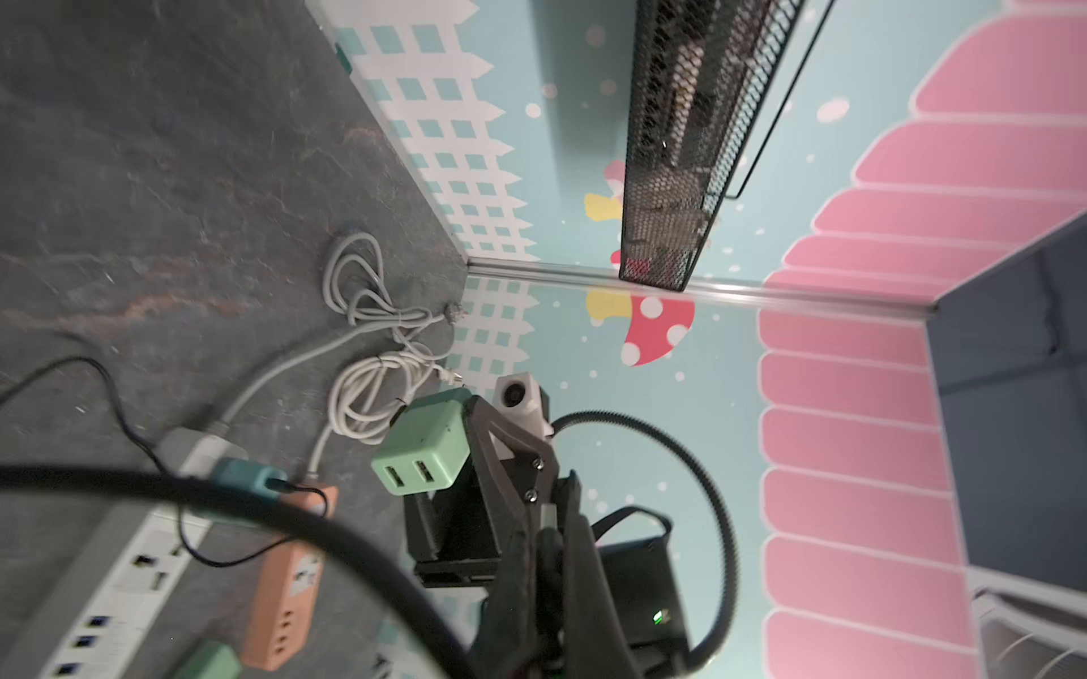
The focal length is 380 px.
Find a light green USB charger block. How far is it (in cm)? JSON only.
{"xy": [420, 458], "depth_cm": 18.1}
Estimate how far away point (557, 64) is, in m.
0.435
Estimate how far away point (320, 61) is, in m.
0.389
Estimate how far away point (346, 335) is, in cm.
44.8
